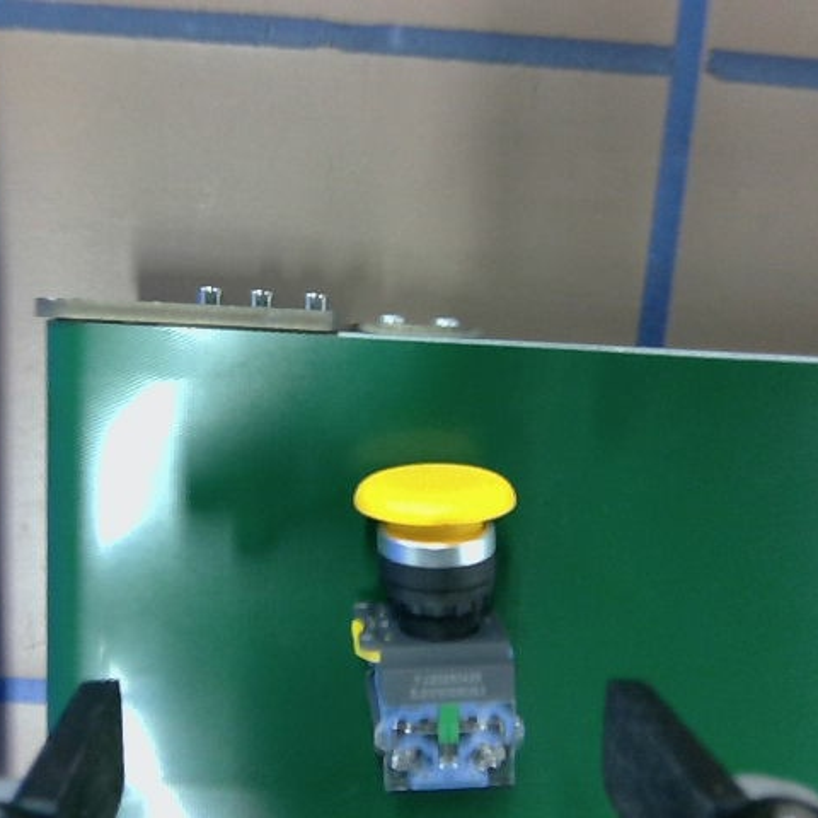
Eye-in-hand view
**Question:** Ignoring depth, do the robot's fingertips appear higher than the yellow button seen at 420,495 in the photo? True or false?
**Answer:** False.

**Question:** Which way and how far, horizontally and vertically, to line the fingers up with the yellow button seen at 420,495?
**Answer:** That's 1.6 cm right and 3.0 cm up.

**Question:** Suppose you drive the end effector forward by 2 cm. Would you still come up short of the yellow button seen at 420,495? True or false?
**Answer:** True

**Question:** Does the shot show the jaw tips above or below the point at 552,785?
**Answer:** The jaw tips appear above the point at 552,785 in the shot.

